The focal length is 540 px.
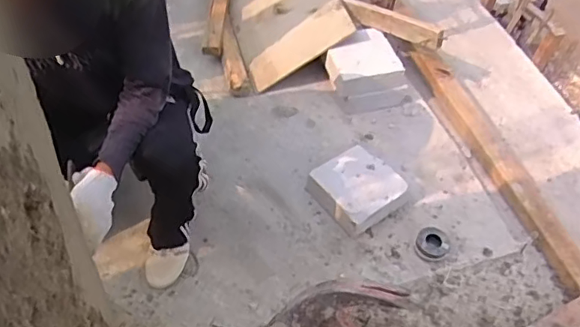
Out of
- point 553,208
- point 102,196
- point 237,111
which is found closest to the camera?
point 102,196

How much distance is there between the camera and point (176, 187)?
1.13 m

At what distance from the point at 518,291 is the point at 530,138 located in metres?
0.61

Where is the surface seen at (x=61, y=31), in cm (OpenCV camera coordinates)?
(-41.8, -24.0, 98.9)

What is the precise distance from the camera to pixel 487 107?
1896 mm

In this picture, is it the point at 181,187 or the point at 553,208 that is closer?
the point at 181,187

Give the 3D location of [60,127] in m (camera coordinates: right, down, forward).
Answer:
(-0.499, -0.079, 1.178)

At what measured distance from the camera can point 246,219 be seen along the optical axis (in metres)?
1.50

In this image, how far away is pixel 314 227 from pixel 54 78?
0.76 meters

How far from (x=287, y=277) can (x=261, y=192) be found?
0.955ft

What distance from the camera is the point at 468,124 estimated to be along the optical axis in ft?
5.77

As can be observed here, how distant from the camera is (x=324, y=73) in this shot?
73.97 inches

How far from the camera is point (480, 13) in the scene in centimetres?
232.0

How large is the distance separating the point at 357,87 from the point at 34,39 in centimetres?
101.1

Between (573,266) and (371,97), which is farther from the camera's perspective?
(371,97)

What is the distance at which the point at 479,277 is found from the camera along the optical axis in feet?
4.72

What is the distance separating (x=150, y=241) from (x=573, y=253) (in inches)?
44.38

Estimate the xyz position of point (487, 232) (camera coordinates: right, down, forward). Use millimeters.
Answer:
(552, 194, 1515)

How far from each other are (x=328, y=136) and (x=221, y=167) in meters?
0.36

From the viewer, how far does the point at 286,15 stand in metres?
2.03

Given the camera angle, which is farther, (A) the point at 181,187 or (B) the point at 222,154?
(B) the point at 222,154

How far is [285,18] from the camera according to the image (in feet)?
6.71

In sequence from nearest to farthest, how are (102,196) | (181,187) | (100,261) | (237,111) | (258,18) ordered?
(102,196) < (181,187) < (100,261) < (237,111) < (258,18)
